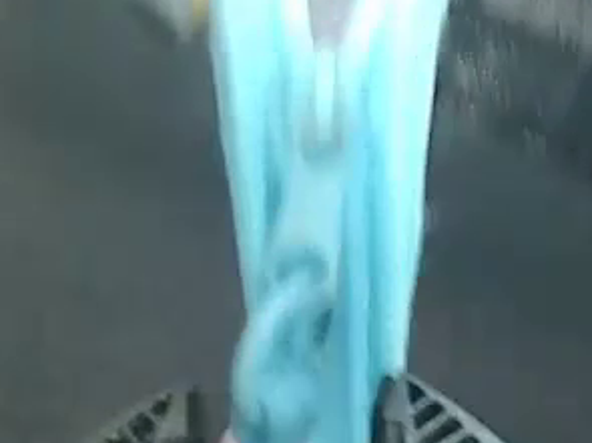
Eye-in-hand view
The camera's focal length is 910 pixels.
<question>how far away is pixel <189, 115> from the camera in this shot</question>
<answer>around 41.8cm</answer>
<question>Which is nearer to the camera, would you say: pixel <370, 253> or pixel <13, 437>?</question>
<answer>pixel <370, 253></answer>
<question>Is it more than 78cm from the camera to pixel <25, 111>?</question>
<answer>no</answer>
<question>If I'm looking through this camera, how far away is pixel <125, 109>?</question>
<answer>around 41.5cm</answer>
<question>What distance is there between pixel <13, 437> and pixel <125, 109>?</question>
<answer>around 18.1cm</answer>
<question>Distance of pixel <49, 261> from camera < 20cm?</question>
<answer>no</answer>
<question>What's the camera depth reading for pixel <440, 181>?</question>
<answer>around 40.7cm</answer>
